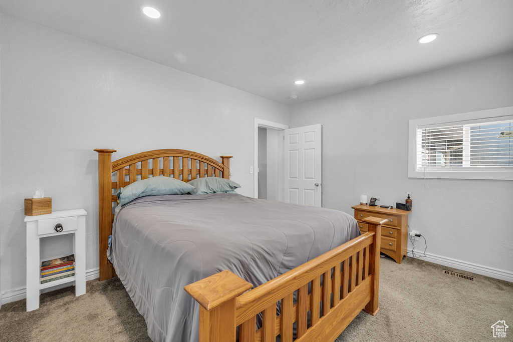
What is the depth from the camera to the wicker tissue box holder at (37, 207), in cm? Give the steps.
Edge pixels: (24, 207), (51, 205)
Real span across the line of sight ≈ 22.8 cm
Span in the image = √((51 - 24)² + (207 - 205)²) = 27 px
Focal length ≈ 230 px
Distance = focal length × real span / span in the image = 230 × 22.8 / 27 = 194.2 cm
